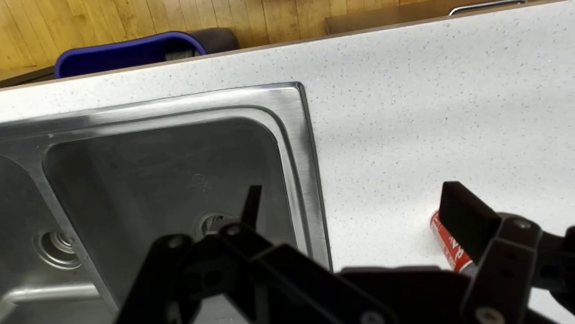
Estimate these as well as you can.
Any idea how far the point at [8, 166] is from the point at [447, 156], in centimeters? 78.4 cm
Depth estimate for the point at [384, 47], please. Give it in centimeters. 37.6 cm
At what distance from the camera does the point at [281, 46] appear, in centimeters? 38.9 cm
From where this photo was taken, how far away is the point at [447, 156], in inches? 17.0 in
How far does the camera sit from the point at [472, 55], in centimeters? 37.4 cm
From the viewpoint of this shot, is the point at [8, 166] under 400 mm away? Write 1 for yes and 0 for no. 0
